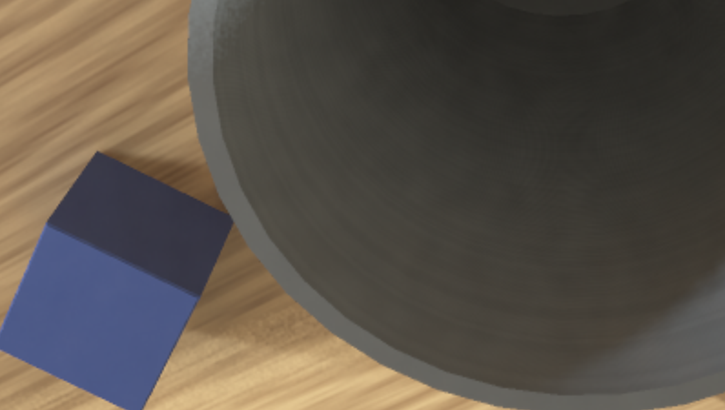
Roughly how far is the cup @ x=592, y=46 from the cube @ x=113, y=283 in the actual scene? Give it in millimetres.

102 mm

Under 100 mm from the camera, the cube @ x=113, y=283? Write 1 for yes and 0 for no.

0

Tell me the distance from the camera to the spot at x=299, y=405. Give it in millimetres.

309 mm

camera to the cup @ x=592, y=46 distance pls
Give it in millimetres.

242 mm

